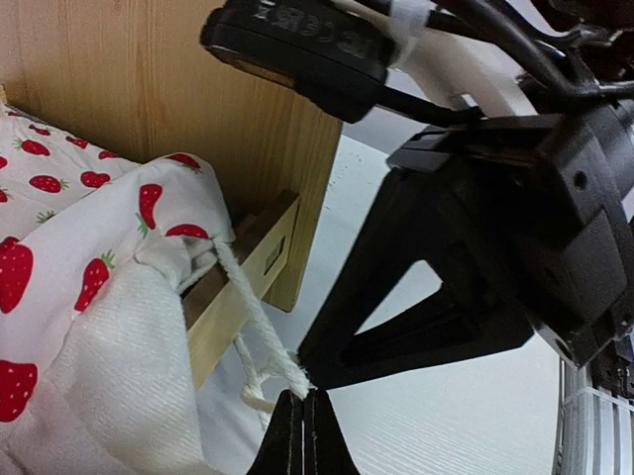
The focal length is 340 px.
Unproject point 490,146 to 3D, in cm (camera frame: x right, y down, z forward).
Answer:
(4.7, -2.2, 7.6)

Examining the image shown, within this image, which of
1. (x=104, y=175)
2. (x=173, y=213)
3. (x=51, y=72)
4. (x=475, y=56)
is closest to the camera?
(x=475, y=56)

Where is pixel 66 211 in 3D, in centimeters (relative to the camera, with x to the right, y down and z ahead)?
(-7.9, -0.7, 9.1)

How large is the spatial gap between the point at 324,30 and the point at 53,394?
117mm

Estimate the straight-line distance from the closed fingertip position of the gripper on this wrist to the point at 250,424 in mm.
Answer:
101

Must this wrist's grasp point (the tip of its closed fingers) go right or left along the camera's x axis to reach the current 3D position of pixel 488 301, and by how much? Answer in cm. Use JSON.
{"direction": "right", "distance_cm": 5.5}

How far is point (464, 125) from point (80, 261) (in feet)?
0.405

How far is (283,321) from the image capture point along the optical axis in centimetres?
22.9

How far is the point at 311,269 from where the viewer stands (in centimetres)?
27.0

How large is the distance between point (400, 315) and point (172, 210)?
0.316 ft

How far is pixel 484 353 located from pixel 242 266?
0.095 meters

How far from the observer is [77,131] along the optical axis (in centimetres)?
20.9

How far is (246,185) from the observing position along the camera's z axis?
182mm

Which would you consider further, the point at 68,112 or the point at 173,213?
the point at 68,112

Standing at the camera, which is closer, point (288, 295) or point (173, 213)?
point (173, 213)

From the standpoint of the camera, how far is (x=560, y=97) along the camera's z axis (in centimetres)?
6.3

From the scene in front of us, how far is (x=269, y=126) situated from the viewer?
15.5 cm

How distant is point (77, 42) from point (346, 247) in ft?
0.875

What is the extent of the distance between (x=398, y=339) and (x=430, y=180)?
0.201 feet

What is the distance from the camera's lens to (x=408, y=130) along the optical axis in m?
0.463

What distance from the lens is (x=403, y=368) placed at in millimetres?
108

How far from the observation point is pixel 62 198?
123 millimetres

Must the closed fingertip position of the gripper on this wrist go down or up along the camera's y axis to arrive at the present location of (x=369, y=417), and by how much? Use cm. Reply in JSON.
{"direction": "down", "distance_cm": 6.2}

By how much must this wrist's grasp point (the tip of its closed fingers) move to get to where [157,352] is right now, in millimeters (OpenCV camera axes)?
(-40, -21, -14)

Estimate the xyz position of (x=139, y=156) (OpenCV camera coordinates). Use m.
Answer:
(-0.111, -0.050, 0.201)

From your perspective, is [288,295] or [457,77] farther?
[288,295]

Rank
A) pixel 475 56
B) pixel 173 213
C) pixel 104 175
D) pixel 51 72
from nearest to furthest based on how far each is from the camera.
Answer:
pixel 475 56
pixel 173 213
pixel 104 175
pixel 51 72
